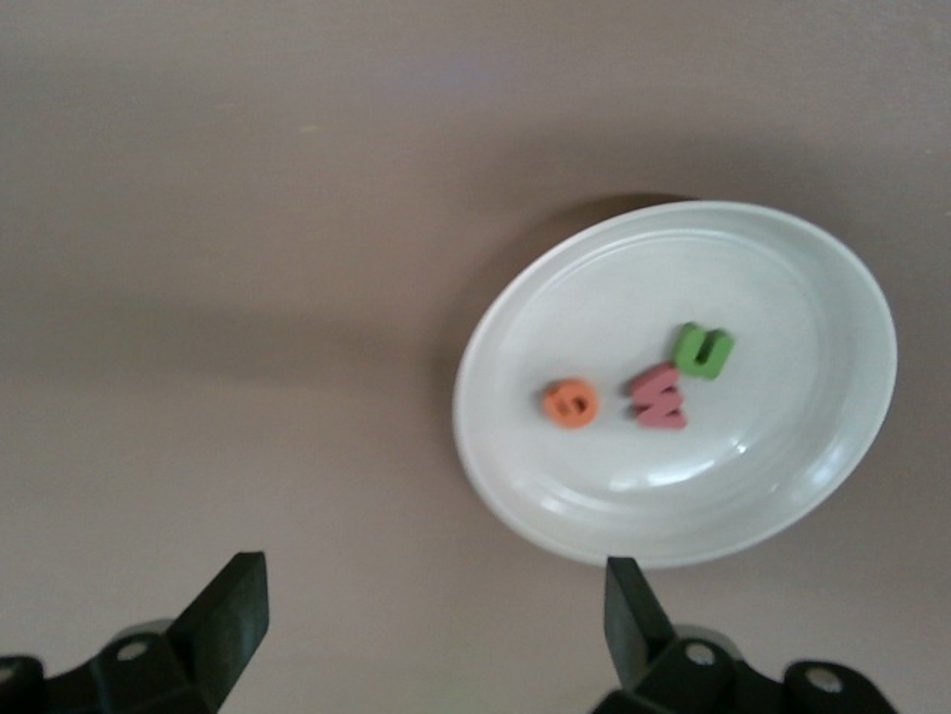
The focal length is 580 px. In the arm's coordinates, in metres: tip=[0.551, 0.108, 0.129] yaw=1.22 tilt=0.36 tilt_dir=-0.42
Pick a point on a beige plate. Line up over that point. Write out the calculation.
Beige plate: pixel (513, 446)
Going straight down, the gripper lands at: (457, 382)
Gap right in the image ~ 0.026 m
Gap up in the image ~ -0.046 m
Image right, in the arm's axes = (cos(yaw), sin(yaw)) = (cos(1.22), sin(1.22)) = (0.344, 0.939)
Image up, in the arm's axes = (-sin(yaw), cos(yaw)) = (-0.939, 0.344)
Move = gap right * image right + gap up * image up = 0.026 * (0.344, 0.939) + (-0.046) * (-0.939, 0.344) = (0.052, 0.009) m
Goal = tip + move = (0.551, 0.108) + (0.052, 0.009) = (0.603, 0.117) m
Length of the move = sqrt(0.052**2 + 0.009**2) = 0.053 m
Already lined up (within 0.02 m)? 0.053 >= 0.02, so no
